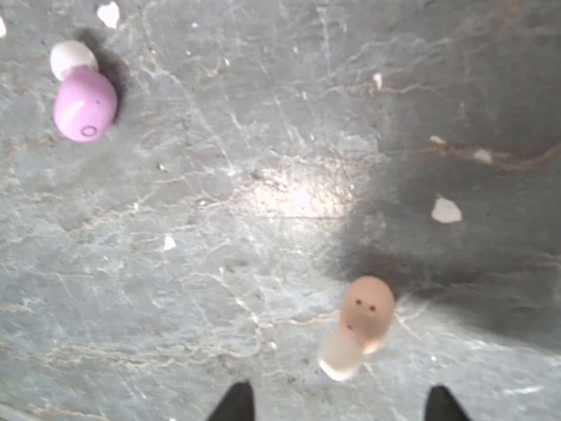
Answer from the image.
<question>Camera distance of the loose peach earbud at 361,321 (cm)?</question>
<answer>Somewhere near 10.7 cm.</answer>
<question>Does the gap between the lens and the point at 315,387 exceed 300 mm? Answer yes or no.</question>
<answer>no</answer>
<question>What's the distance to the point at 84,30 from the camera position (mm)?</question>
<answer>Somewhere near 129 mm.</answer>
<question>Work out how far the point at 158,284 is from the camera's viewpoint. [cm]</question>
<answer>Maybe 16.1 cm.</answer>
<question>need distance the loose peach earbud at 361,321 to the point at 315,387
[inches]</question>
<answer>2.0 in or so.</answer>
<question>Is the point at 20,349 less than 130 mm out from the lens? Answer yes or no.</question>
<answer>no</answer>
